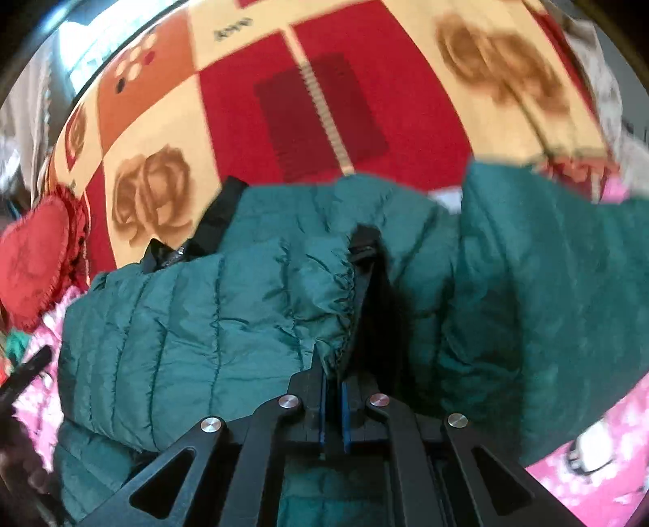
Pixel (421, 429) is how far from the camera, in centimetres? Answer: 6.6 cm
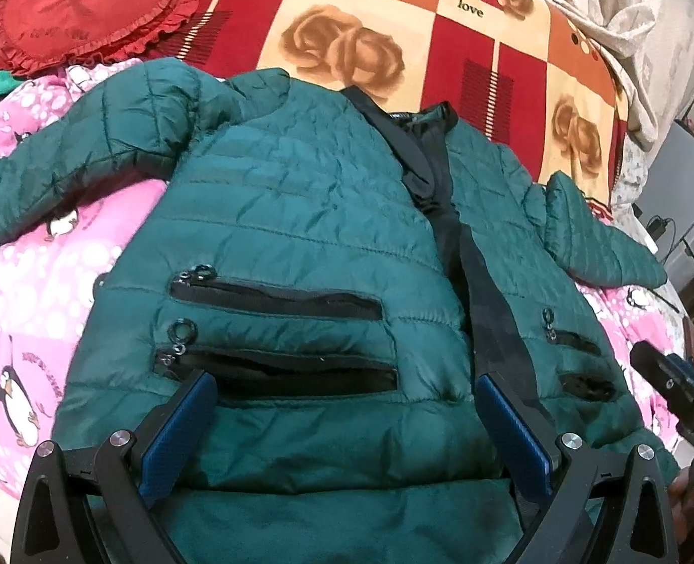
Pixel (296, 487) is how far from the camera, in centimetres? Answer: 9.8 cm
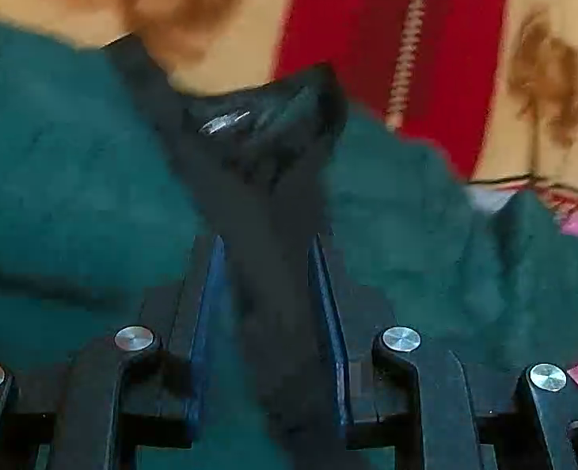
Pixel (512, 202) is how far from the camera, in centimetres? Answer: 40.9 cm
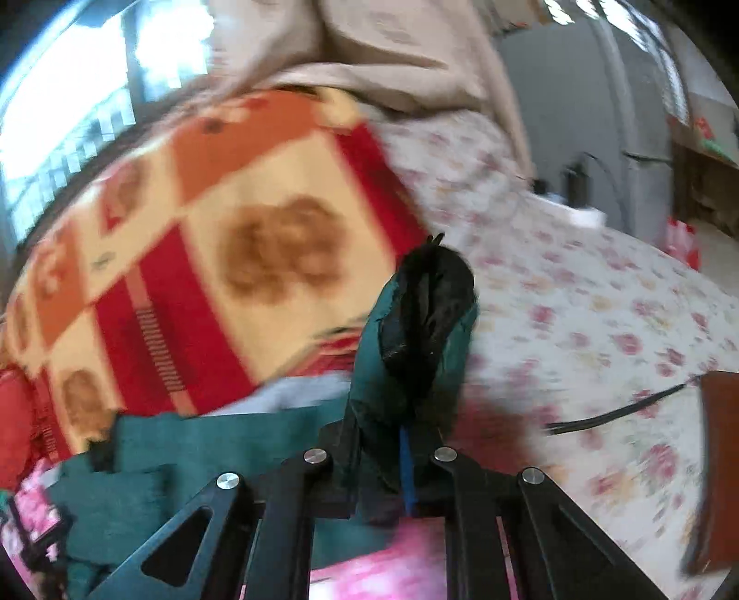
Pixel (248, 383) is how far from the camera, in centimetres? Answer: 35.1 cm
